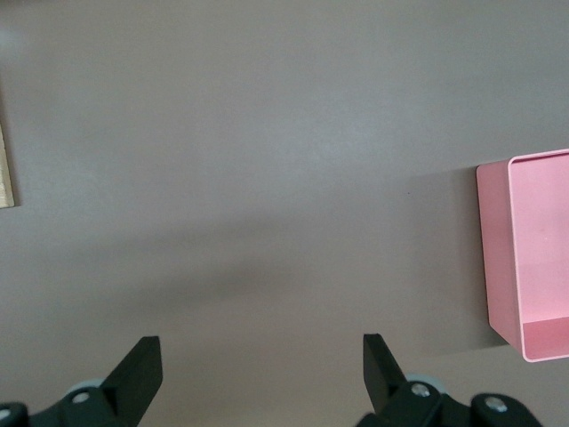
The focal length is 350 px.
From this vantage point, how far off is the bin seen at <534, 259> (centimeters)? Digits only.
61.2
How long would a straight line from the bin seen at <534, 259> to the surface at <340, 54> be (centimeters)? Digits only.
50.0
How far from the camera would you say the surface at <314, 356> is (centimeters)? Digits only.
62.7
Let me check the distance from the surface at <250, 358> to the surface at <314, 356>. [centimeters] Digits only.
11.7
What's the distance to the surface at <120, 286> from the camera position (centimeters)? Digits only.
61.0
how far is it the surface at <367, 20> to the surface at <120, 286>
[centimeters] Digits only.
62.9
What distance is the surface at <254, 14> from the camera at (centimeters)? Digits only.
57.0
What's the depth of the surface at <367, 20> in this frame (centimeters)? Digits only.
57.4
